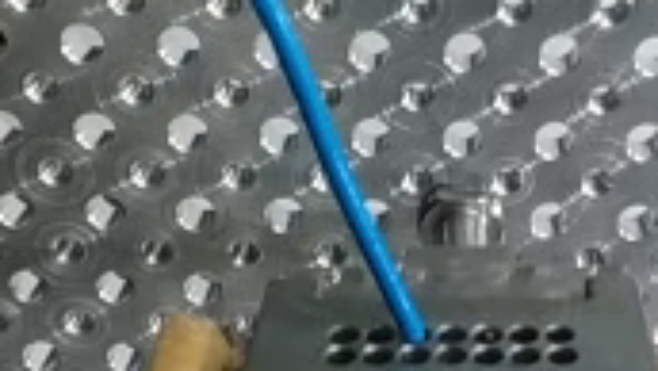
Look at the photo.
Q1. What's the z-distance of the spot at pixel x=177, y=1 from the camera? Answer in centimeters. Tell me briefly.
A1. That's 24.3 centimetres.

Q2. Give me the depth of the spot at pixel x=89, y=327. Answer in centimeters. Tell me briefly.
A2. Somewhere near 28.3 centimetres.

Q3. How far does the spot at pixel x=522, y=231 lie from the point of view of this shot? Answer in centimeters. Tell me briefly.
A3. Approximately 25.9 centimetres.

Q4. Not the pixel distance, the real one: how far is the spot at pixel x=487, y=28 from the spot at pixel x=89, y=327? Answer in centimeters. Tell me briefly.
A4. My estimate is 12.0 centimetres.

